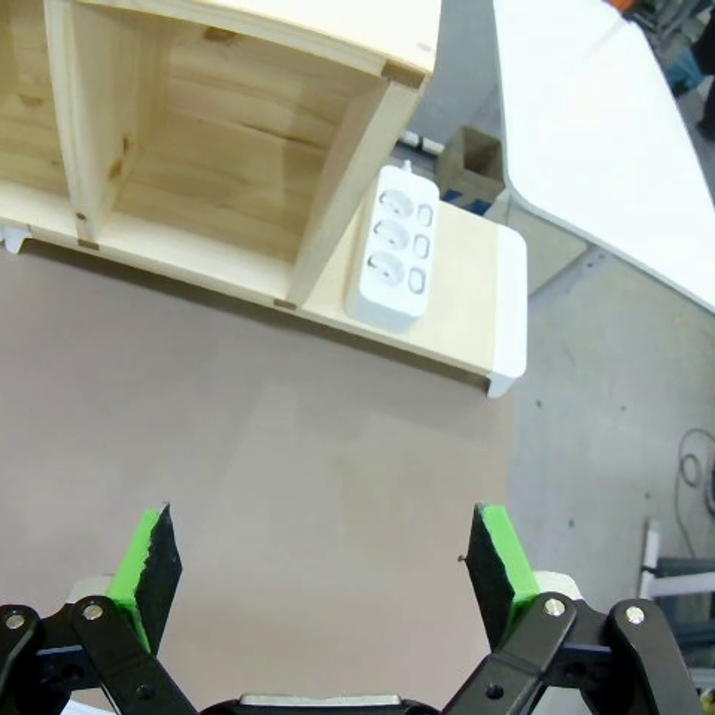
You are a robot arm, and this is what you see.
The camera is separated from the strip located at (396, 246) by 512 mm.
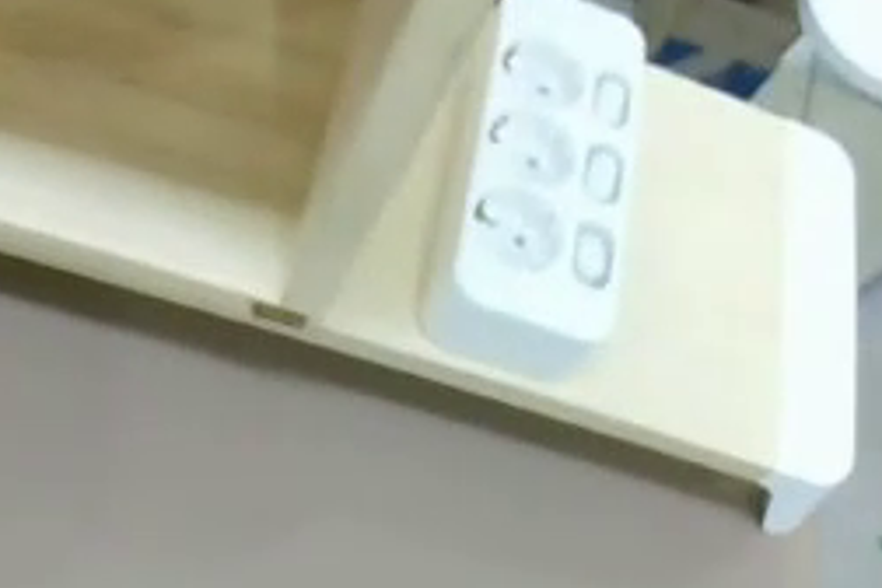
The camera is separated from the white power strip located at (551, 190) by 501 mm.
